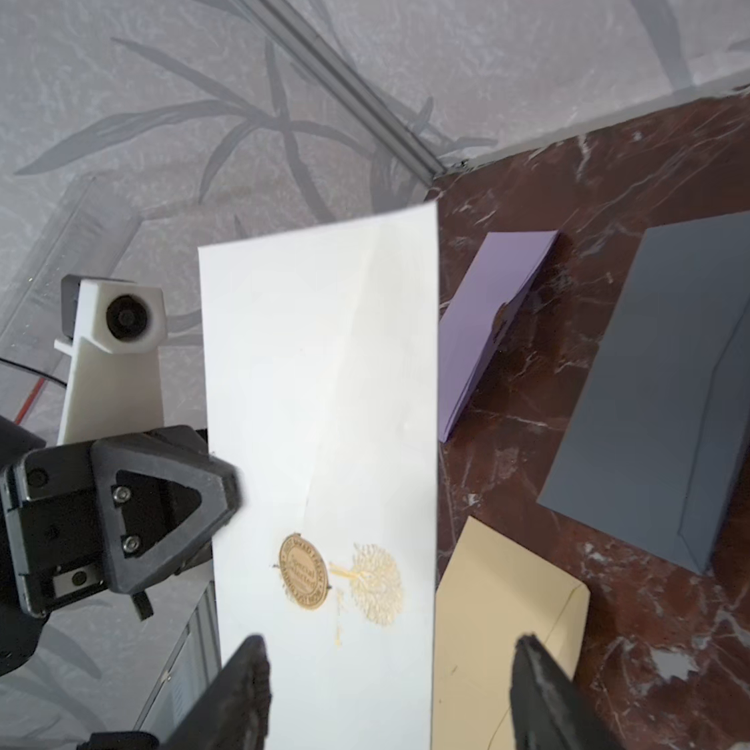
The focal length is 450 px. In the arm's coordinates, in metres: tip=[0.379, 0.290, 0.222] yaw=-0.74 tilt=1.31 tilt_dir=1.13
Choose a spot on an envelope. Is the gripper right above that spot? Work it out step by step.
Envelope: at (322, 409)
Where the gripper would land: (745, 744)
Gap right in the image ~ -0.020 m
Gap up in the image ~ 0.069 m
Image right, in the arm's axes = (cos(yaw), sin(yaw)) = (cos(-0.74), sin(-0.74)) = (0.738, -0.674)
Image up, in the arm's axes = (-sin(yaw), cos(yaw)) = (0.674, 0.738)
Move = gap right * image right + gap up * image up = -0.020 * (0.738, -0.674) + 0.069 * (0.674, 0.738) = (0.032, 0.064) m
Target = tip + move = (0.379, 0.290) + (0.032, 0.064) = (0.411, 0.354) m
Distance to move = sqrt(0.032**2 + 0.064**2) = 0.072 m
Lined up (within 0.02 m)? 0.072 >= 0.02, so no
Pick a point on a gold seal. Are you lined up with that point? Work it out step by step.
Gold seal: at (306, 569)
Where the gripper would land: (745, 744)
Gap right in the image ~ -0.057 m
Gap up in the image ~ 0.037 m
Image right, in the arm's axes = (cos(yaw), sin(yaw)) = (cos(-0.74), sin(-0.74)) = (0.738, -0.674)
Image up, in the arm's axes = (-sin(yaw), cos(yaw)) = (0.674, 0.738)
Move = gap right * image right + gap up * image up = -0.057 * (0.738, -0.674) + 0.037 * (0.674, 0.738) = (-0.017, 0.066) m
Target = tip + move = (0.379, 0.290) + (-0.017, 0.066) = (0.362, 0.356) m
Distance to move = sqrt((-0.017)**2 + 0.066**2) = 0.068 m
Lined up (within 0.02 m)? 0.068 >= 0.02, so no
